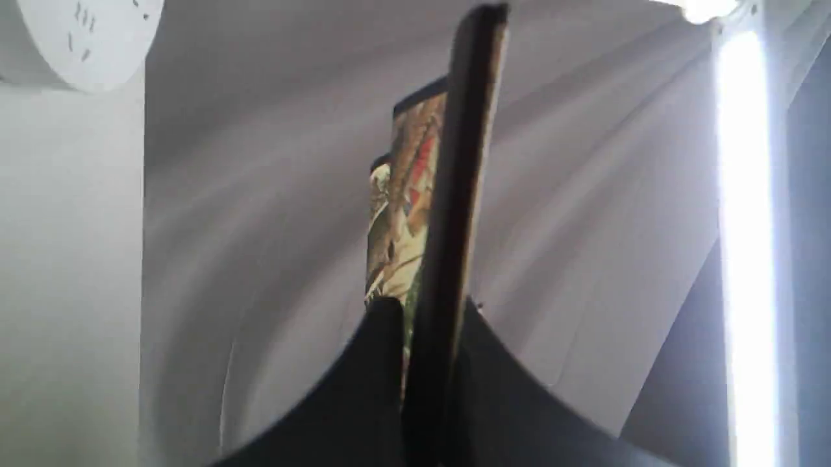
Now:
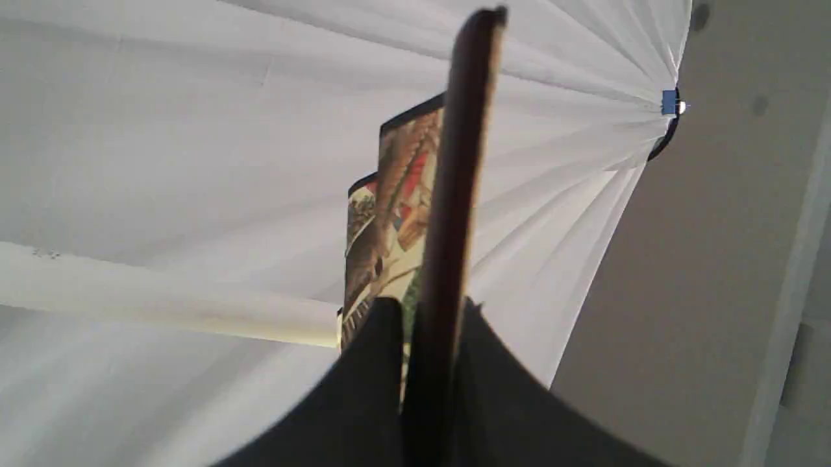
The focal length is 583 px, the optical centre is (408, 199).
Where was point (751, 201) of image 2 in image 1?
out of view
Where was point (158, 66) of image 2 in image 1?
out of view
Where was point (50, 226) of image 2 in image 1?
[225, 49]
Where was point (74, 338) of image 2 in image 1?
[252, 163]
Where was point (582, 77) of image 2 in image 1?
out of view
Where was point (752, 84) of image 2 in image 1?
out of view
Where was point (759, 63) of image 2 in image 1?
out of view
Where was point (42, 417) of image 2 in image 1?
[228, 236]
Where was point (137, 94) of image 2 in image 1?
out of view
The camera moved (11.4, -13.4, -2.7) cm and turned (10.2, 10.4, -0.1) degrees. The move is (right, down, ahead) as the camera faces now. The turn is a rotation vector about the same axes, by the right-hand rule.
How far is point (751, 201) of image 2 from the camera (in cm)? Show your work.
Same point in image 1: out of view, so can't triangulate
Estimated depth ≈ 236.1 cm
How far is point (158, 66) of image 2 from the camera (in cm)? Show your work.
Same point in image 1: out of view, so can't triangulate
Estimated depth ≈ 104.0 cm
